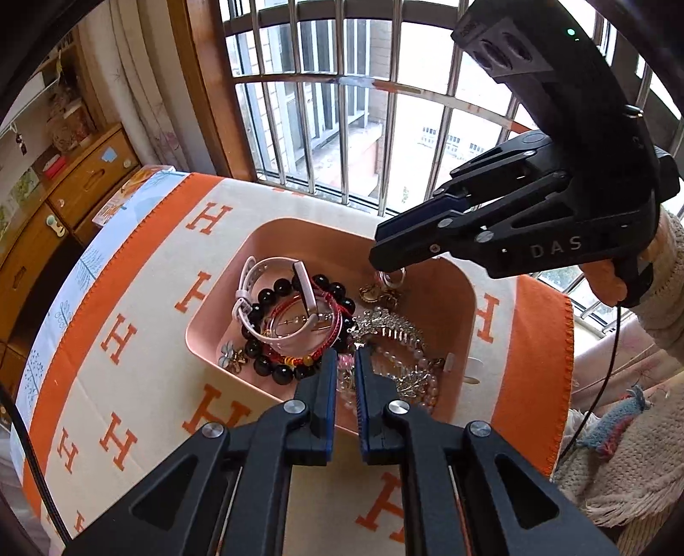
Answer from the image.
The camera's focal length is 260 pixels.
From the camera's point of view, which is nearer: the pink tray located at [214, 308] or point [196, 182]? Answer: the pink tray located at [214, 308]
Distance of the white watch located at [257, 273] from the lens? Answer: 196 mm
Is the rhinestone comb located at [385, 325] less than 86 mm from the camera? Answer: no
